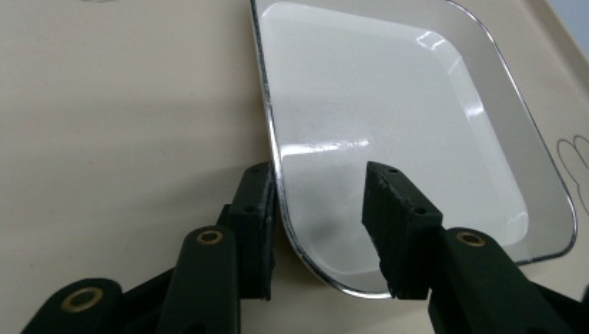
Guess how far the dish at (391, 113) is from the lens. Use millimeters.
About 166 mm.
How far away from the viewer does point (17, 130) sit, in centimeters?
I'd estimate 10.2 cm.
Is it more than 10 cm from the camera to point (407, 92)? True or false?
true
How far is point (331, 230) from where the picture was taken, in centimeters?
12.8 cm, roughly.
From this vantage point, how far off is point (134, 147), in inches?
I'd estimate 4.5 in.
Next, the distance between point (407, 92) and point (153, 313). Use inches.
Around 6.5 in.
